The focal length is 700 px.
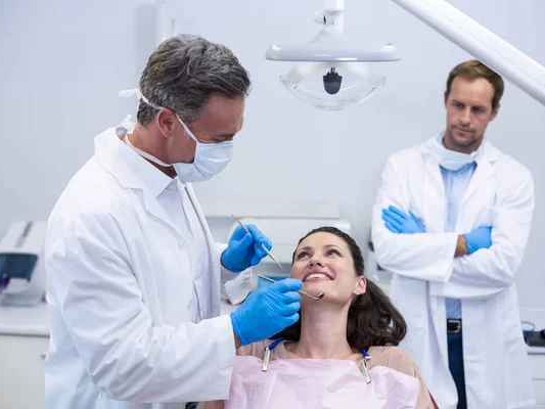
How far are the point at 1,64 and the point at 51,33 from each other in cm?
27

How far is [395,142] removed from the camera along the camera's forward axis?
2844 millimetres

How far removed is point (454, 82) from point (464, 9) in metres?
0.57

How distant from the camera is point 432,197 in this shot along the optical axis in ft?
7.66

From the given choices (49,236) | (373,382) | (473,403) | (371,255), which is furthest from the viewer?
(371,255)

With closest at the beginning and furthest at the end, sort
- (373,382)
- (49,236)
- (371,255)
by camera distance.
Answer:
(49,236)
(373,382)
(371,255)

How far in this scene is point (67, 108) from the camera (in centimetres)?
298

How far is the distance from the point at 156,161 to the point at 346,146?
146 cm

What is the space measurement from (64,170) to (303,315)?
1.56 metres

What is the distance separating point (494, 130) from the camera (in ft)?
9.18

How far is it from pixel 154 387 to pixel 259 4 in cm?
187

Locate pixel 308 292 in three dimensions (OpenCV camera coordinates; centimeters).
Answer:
(9, 23, 182)

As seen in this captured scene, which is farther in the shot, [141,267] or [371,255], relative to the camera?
[371,255]

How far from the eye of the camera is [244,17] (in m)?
2.83

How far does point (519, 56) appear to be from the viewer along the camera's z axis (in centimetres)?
125

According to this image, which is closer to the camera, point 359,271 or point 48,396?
point 48,396

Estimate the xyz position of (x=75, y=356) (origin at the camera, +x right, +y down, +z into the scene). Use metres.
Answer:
(-0.41, 0.32, 1.46)

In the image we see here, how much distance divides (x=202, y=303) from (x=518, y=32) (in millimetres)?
1806

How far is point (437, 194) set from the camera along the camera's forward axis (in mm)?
2337

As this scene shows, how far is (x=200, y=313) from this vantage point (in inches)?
65.9

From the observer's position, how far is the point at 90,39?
115 inches

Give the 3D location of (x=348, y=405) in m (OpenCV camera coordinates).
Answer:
(0.18, 0.49, 1.70)

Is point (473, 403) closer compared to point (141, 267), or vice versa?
point (141, 267)
